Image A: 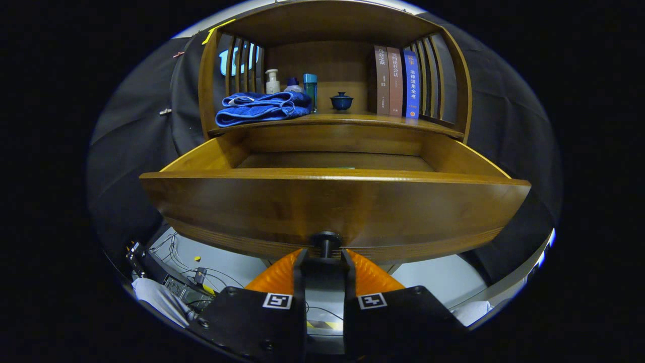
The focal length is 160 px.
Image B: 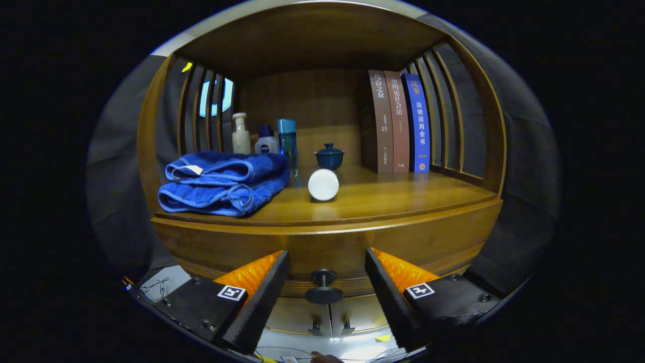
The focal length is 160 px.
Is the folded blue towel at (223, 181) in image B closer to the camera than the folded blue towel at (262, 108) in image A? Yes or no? Yes.
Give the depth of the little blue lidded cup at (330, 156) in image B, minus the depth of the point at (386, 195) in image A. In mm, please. 253
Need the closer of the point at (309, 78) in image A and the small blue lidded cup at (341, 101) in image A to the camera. point at (309, 78) in image A
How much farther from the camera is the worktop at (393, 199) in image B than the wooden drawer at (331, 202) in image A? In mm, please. 67
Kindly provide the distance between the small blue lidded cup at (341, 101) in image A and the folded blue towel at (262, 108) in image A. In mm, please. 267
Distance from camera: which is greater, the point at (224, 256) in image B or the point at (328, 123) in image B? point at (328, 123) in image B
